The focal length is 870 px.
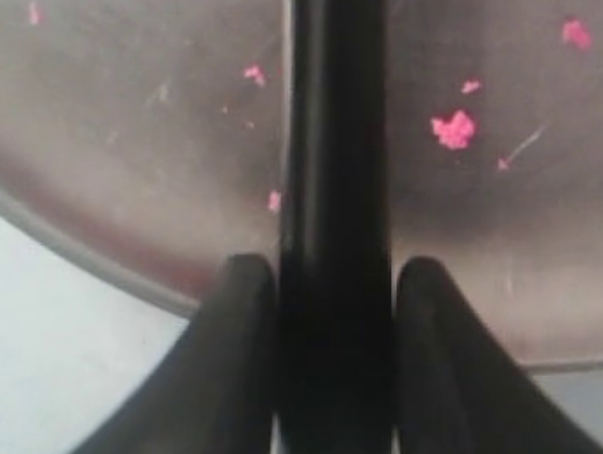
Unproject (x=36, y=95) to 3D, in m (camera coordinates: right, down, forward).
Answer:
(-0.043, -0.022, 0.145)

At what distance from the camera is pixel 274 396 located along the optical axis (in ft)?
0.283

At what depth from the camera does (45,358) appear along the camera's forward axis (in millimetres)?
169

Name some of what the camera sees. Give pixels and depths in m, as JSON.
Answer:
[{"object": "handle", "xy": [337, 105], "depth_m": 0.124}]

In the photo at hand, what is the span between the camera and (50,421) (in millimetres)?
173

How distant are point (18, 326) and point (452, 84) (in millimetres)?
92

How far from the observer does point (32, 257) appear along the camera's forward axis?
165 millimetres

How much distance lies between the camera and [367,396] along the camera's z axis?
8.6 cm

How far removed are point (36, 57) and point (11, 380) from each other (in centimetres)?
6.3

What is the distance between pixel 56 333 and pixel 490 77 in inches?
3.63

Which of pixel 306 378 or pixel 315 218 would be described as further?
pixel 315 218

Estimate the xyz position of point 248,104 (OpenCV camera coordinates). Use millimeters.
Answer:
(-9, -20, 141)

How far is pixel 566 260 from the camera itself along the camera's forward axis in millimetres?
141

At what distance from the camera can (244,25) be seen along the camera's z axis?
0.452ft

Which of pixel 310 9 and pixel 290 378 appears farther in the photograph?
pixel 310 9

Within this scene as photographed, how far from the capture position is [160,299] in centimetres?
14.5
